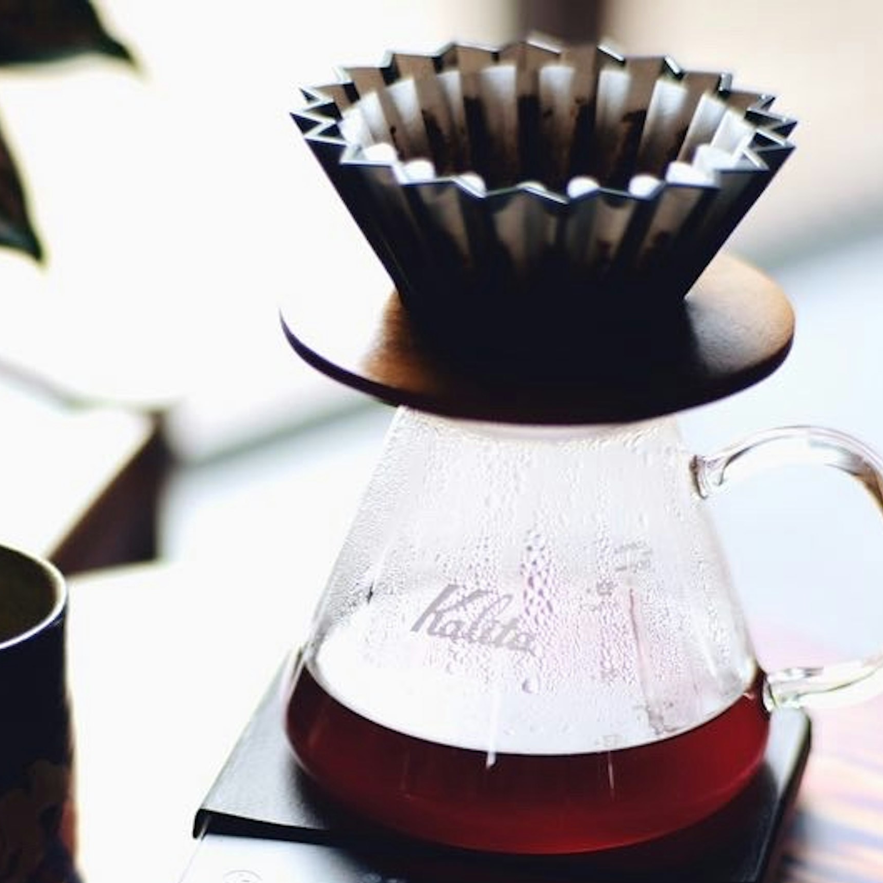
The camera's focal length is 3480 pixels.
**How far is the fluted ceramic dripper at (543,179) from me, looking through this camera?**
approx. 82.7 cm

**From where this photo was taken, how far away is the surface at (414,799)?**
approx. 81.6 cm

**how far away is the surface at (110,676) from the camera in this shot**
approx. 95.6 cm

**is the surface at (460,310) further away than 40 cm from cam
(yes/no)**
yes

